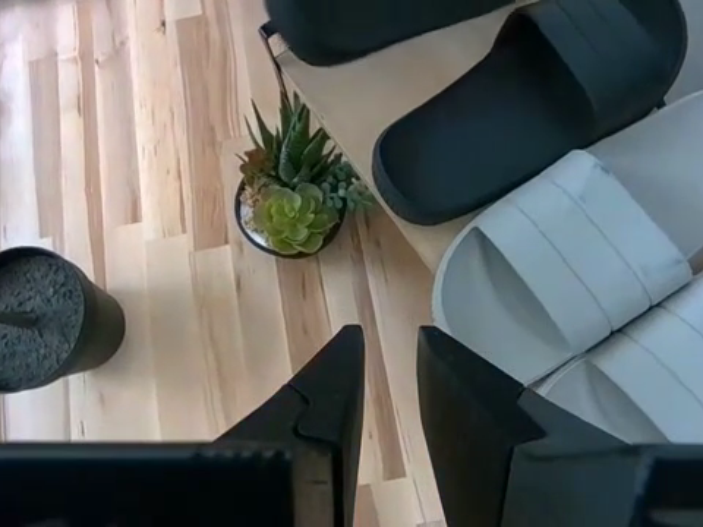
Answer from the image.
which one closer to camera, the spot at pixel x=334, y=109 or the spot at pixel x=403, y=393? The spot at pixel x=334, y=109.
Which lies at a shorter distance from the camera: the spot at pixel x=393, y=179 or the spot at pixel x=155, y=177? The spot at pixel x=393, y=179.
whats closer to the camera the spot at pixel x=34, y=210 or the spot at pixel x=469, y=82 The spot at pixel x=469, y=82.
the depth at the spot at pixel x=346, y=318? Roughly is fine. 46cm.
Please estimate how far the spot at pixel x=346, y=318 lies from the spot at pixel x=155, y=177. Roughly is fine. 26cm.
